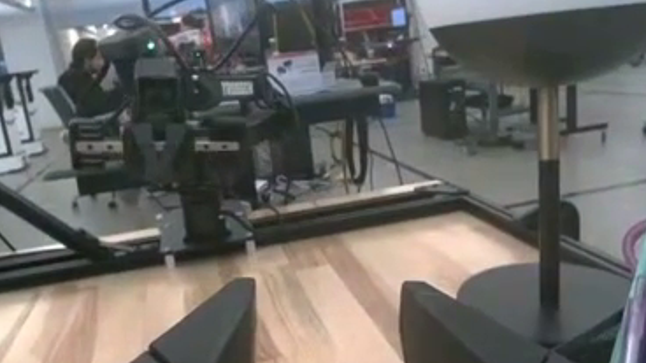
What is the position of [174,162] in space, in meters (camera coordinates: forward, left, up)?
(0.578, 0.154, 0.020)

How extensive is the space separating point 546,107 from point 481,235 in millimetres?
284

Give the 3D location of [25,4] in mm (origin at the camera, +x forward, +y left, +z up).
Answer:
(3469, 1879, 1118)

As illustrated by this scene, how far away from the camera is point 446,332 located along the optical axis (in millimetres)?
85

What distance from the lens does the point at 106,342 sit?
1.768 feet

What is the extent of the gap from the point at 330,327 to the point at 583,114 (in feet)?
16.018

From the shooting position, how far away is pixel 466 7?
40.4 cm

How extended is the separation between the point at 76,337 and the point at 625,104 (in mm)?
5246

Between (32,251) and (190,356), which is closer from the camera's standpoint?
(190,356)

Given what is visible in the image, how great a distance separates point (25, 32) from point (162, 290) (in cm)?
350.5

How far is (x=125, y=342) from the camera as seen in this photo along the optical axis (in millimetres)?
536

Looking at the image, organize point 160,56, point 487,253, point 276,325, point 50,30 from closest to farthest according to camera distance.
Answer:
point 276,325 → point 160,56 → point 487,253 → point 50,30

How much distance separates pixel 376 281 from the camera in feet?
2.038

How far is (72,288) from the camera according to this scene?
0.685 meters

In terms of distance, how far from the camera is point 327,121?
1335mm

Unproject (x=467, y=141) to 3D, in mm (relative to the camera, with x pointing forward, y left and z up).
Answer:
(4467, -1090, 302)

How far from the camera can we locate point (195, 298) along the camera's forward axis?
2.025 ft

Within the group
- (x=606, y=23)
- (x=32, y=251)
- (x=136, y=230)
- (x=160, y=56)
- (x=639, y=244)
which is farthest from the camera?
(x=136, y=230)

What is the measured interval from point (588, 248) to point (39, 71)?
3.673 meters

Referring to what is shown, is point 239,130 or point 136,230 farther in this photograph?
point 136,230

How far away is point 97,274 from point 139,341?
0.218 m

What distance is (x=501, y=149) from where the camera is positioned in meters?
4.356

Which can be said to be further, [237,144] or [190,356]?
[237,144]
